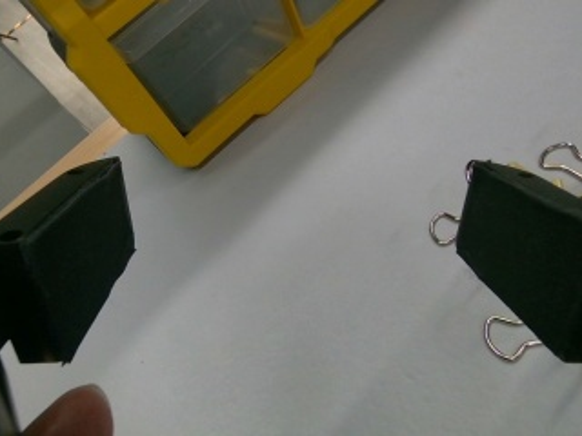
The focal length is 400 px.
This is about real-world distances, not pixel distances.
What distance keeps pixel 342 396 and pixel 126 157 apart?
27.5 cm

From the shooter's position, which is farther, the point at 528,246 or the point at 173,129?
the point at 173,129

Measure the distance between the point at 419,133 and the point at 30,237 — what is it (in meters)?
0.218

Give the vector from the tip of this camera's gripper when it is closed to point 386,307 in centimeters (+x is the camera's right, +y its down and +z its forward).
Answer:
(4.5, 4.6, 7.7)

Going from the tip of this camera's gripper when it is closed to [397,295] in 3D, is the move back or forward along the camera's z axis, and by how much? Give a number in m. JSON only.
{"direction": "forward", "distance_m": 0.078}

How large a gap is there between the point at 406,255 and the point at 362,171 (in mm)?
62

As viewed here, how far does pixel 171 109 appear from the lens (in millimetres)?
261

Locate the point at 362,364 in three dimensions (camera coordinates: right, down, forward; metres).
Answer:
(0.031, 0.064, 0.174)

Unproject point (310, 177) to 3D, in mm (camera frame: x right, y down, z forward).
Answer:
(12, -26, 248)

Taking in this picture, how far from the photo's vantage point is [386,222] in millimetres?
210

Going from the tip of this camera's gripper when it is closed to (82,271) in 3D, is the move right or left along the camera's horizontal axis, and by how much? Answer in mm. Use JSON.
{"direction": "left", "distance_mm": 40}

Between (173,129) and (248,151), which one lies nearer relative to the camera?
(173,129)

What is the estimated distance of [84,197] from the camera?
0.256 ft

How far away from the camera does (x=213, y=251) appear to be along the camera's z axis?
0.792 ft

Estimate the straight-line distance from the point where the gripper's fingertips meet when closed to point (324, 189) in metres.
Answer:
0.133

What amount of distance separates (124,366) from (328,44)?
0.265 meters

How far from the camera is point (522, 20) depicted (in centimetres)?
26.0

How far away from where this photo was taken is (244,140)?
293mm

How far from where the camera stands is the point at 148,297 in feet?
0.785

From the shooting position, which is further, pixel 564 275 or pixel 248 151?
pixel 248 151

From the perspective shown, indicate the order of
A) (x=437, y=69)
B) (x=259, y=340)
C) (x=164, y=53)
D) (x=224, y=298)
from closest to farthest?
1. (x=259, y=340)
2. (x=224, y=298)
3. (x=164, y=53)
4. (x=437, y=69)

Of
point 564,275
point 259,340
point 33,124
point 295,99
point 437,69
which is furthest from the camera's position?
point 33,124

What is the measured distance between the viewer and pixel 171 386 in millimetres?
199

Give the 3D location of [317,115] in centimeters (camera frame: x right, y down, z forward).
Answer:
(1.8, -7.3, 28.0)

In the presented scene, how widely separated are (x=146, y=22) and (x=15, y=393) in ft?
0.780

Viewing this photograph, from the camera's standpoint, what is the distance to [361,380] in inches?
6.69

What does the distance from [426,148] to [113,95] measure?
0.183 m
